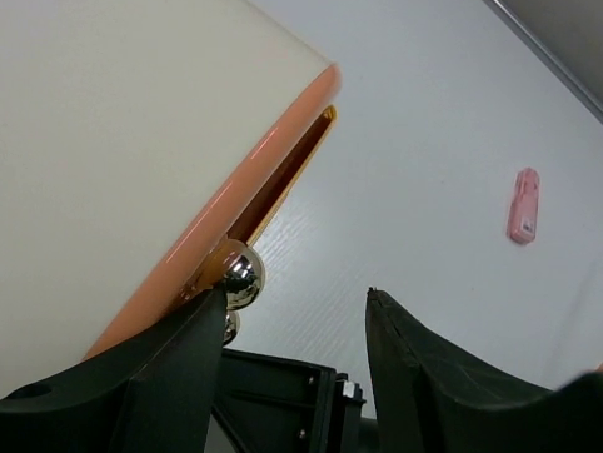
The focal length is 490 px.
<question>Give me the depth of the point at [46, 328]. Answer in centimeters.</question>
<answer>around 11.1 cm</answer>
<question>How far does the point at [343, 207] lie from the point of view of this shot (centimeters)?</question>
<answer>around 43.2 cm</answer>
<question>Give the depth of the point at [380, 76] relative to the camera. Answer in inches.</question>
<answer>around 19.4 in</answer>
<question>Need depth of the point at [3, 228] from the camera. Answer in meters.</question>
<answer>around 0.113 m</answer>
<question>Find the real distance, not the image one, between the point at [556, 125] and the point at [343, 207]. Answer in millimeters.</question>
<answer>around 309 mm</answer>
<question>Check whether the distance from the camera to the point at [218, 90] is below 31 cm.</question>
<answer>yes</answer>
